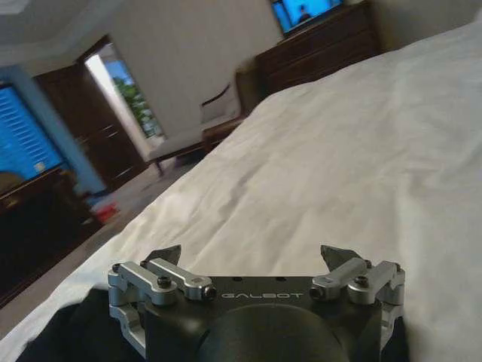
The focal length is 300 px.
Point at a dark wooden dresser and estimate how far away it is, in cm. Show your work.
Position in the image: (342, 39)
Edges: (259, 71), (373, 24)
Size in pixels = sqrt((373 - 259)^2 + (71 - 24)^2) = 123 px
Physical size ≈ 110.8 cm
Distance from the camera = focal length * physical size / size in pixels = 300 * 110.8 / 123 = 270.2 cm
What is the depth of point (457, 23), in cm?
259.2
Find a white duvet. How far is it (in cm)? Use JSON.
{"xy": [360, 158], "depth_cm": 52.0}
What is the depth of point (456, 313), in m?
0.232
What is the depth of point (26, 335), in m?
0.511
